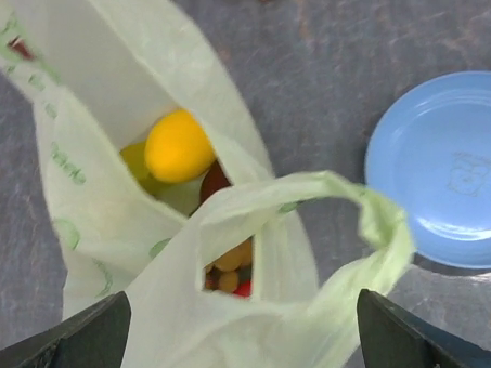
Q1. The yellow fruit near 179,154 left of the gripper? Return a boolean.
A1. true

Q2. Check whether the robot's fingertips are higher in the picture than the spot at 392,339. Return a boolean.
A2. true

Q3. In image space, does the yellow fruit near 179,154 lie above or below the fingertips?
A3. above

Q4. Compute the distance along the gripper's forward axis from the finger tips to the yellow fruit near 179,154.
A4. 9.8 in

